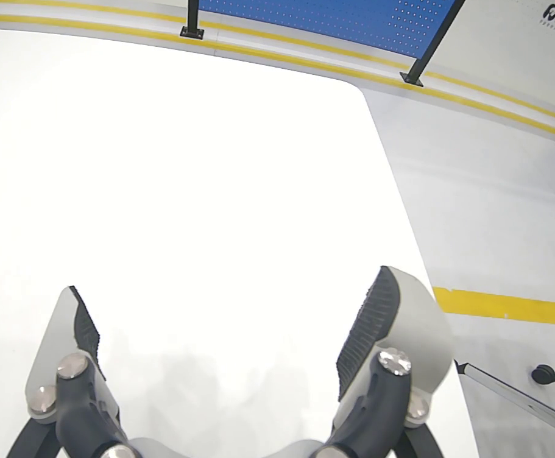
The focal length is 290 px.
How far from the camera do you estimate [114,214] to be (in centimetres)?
22.1

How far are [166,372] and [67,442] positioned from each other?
0.386 feet

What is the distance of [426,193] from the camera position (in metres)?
1.594

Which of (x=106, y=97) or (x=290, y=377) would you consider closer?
(x=290, y=377)

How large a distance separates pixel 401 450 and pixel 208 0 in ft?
7.653

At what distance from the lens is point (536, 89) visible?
2352 mm

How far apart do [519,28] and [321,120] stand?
2.539 meters

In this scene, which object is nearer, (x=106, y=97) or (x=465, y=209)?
(x=106, y=97)

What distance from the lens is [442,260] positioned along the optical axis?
136.0 centimetres

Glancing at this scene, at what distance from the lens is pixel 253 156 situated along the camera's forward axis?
304mm

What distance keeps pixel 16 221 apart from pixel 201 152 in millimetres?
167

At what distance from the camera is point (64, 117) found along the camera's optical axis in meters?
0.275

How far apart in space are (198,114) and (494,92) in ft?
9.267

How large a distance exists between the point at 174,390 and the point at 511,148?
2.617m

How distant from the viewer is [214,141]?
30.3cm

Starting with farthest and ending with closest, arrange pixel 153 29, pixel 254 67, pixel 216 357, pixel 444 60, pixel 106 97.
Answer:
1. pixel 444 60
2. pixel 153 29
3. pixel 254 67
4. pixel 106 97
5. pixel 216 357

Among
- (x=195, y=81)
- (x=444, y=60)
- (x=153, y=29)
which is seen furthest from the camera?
(x=444, y=60)

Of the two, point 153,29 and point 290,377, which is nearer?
point 290,377

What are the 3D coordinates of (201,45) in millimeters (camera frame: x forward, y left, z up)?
(1815, 464, 1116)

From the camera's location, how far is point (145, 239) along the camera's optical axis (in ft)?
0.704

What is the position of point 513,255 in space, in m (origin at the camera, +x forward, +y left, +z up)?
(1.509, -1.141, -0.136)

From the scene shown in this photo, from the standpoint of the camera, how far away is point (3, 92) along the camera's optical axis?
27.8 centimetres

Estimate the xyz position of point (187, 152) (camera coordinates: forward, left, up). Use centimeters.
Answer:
(28.4, 8.9, 7.2)
